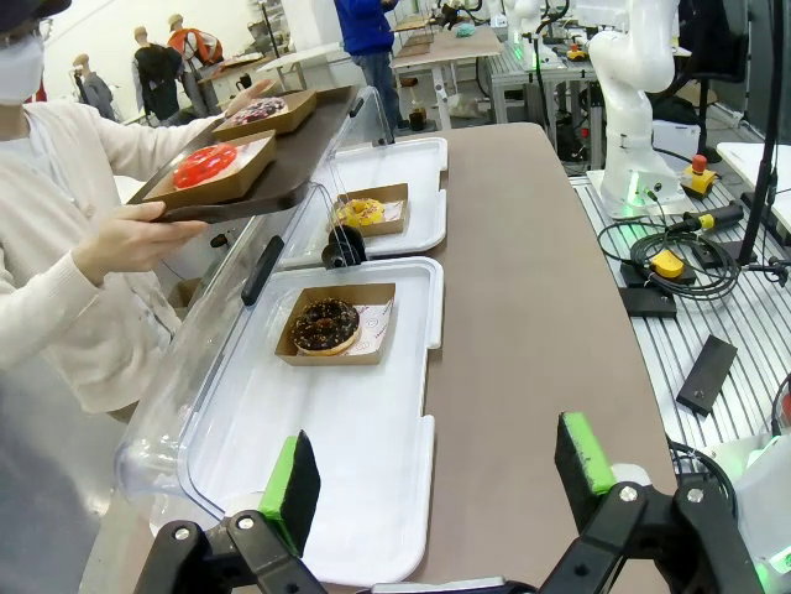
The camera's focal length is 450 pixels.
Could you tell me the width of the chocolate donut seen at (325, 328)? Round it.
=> 9 cm
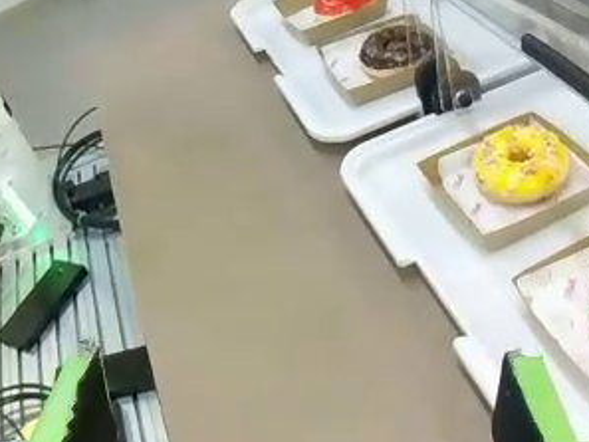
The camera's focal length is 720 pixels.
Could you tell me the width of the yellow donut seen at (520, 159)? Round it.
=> 9 cm
